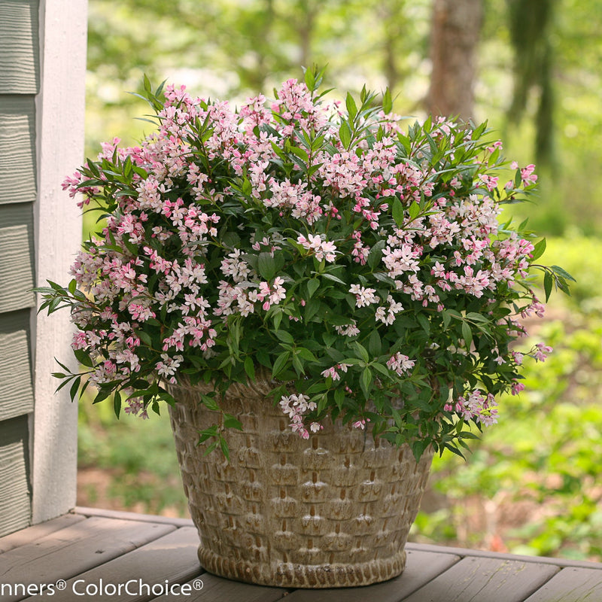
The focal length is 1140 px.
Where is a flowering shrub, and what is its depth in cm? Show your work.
Location: (305, 266)
Edge pixels: (87, 243), (565, 288)
Span in pixels = √((565 − 87)² + (288 − 243)²) = 480 px
Actual span ≈ 60.1 cm
Depth = focal length × actual span / span in pixels = 1140 × 60.1 / 480 = 142.7 cm
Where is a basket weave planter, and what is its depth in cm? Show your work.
Location: (294, 497)
Edge pixels: (177, 450), (407, 536)
Span in pixels = √((407 − 177)² + (536 − 450)²) = 246 px
Actual span ≈ 31.9 cm
Depth = focal length × actual span / span in pixels = 1140 × 31.9 / 246 = 147.8 cm
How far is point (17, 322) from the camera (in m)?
1.702
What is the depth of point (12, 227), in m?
1.681
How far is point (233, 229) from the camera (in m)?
1.436
